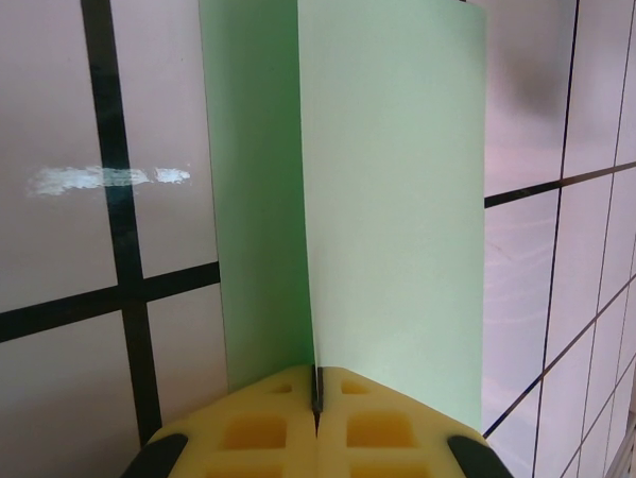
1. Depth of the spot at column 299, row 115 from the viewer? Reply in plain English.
I'd say 8.3 cm.
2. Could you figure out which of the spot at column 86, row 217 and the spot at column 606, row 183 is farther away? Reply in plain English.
The spot at column 606, row 183 is further.
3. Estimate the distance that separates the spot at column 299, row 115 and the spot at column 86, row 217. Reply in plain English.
Somewhere around 4.4 cm.
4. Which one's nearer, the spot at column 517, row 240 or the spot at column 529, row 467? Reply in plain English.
Closer: the spot at column 517, row 240
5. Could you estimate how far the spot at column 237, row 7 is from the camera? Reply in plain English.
Approximately 7.1 cm.
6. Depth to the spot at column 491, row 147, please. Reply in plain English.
About 14.4 cm from the camera.
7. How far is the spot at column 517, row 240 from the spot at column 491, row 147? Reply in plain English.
Around 4.8 cm.
